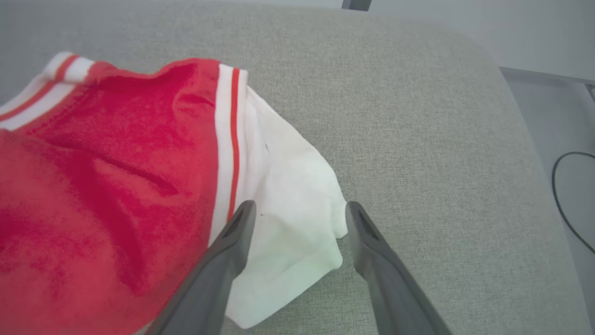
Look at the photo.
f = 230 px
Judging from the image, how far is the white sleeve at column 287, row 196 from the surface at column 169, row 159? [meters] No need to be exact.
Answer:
Roughly 0.07 m in a straight line.
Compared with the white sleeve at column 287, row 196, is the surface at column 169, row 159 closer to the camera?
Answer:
yes
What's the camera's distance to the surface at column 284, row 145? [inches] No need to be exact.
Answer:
Approximately 6 in.
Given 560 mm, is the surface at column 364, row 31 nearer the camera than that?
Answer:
yes
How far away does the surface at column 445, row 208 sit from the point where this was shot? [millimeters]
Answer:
Depth: 180 mm.
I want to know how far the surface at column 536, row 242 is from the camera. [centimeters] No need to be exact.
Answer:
I'd say 18 cm.
